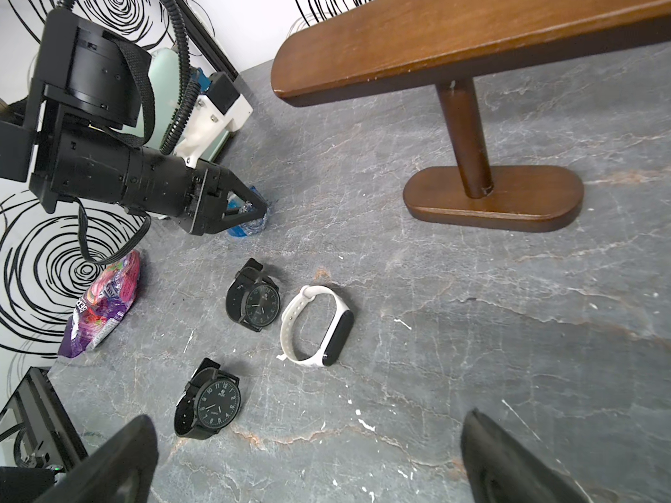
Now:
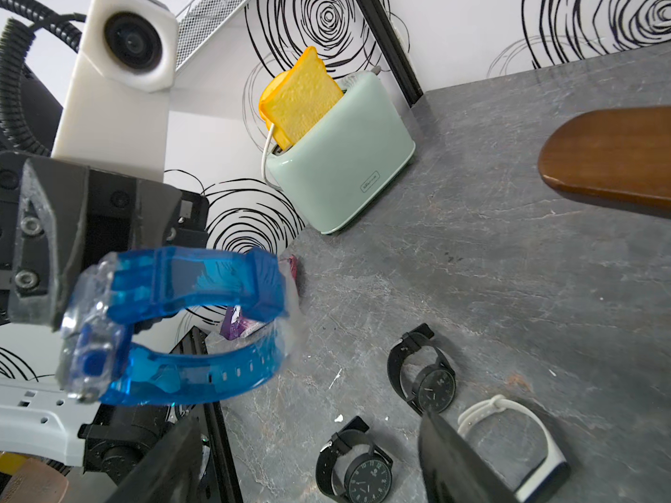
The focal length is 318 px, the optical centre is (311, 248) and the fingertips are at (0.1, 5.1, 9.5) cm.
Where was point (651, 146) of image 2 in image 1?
[319, 51]
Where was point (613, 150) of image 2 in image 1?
[305, 58]
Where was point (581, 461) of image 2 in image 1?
[360, 307]
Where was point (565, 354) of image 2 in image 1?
[347, 241]
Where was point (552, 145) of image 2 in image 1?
[275, 66]
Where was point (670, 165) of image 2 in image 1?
[327, 60]
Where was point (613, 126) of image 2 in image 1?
[304, 41]
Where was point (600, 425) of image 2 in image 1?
[369, 278]
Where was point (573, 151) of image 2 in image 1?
[286, 65]
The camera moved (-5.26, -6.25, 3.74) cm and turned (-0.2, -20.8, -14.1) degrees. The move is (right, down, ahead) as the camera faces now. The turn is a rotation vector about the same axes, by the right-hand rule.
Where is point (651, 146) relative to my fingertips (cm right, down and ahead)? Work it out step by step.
Same point in image 1: (319, 51)
Lens distortion: small
With the camera's turn undone = (319, 51) rotated by (0.2, 20.8, 14.1) degrees = (496, 51)
Disparity in x = 496 − 651 = -155 px
Pixels from centre = 496 − 311 = 185 px
Depth = (focal length × move right − pixels from centre × move ahead) / disparity = (318 × (-5.26) − 185 × 3.74) / (-155) = (-1672.68 − 691.9) / (-155) = -2364.58 / (-155) = 15.3 cm
Right of the camera ≈ 16.4 cm
Down from the camera ≈ -4.5 cm
From the fingertips = (right, down, depth) − fingertips = (16.4, -4.5, 15.3) − (0.1, 5.1, 9.5) = (16.3, -9.6, 5.8) cm
Would the fingertips close on that exact spot? no
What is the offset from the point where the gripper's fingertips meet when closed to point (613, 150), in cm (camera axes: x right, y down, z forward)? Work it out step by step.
Same point in image 1: (305, 58)
Lens distortion: small
With the camera's turn undone = (305, 58) rotated by (0.2, 20.8, 14.1) degrees = (477, 59)
Disparity in x = 477 − 613 = -136 px
Pixels from centre = 477 − 311 = 166 px
Depth = (focal length × move right − pixels from centre × move ahead) / disparity = (318 × (-5.26) − 166 × 3.74) / (-136) = (-1672.68 − 620.84) / (-136) = -2293.52 / (-136) = 16.9 cm
Right of the camera ≈ 16.1 cm
Down from the camera ≈ -4.8 cm
From the fingertips = (right, down, depth) − fingertips = (16.1, -4.8, 16.9) − (0.1, 5.1, 9.5) = (16.0, -9.9, 7.4) cm
Would the fingertips close on that exact spot? no
